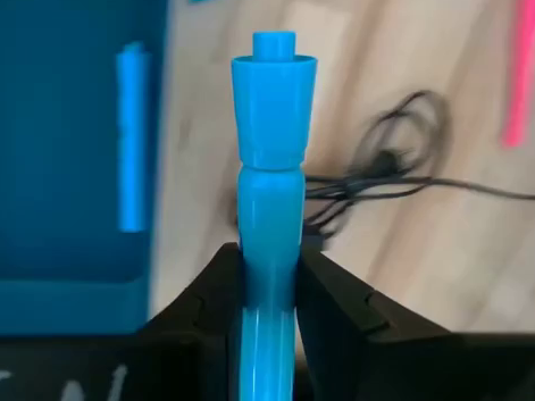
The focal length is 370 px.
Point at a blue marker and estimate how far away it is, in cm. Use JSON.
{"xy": [132, 59], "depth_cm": 21.7}
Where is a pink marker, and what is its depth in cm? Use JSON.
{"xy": [525, 84], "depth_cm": 27.3}
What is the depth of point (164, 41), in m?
0.229
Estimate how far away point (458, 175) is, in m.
0.301
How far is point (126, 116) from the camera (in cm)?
23.0
